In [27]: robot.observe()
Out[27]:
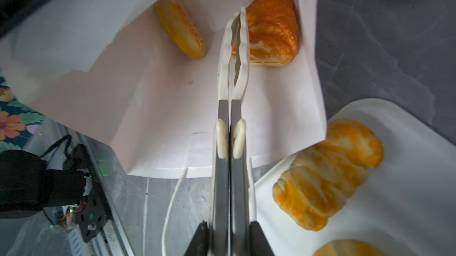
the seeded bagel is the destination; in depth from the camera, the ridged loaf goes farther
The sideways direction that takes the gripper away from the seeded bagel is right.
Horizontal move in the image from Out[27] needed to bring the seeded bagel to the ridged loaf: right.
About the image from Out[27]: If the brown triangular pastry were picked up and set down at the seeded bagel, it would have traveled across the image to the left.
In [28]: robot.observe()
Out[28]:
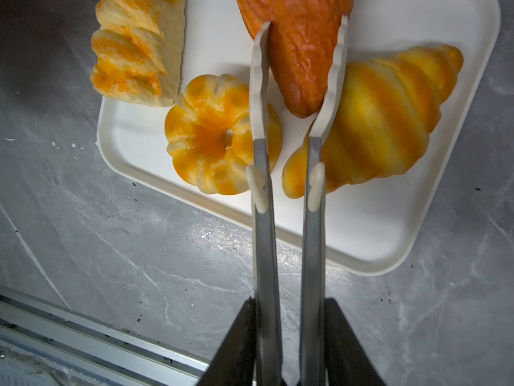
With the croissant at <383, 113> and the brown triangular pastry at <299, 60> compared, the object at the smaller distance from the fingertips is the croissant.
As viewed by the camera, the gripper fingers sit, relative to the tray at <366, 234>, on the left.
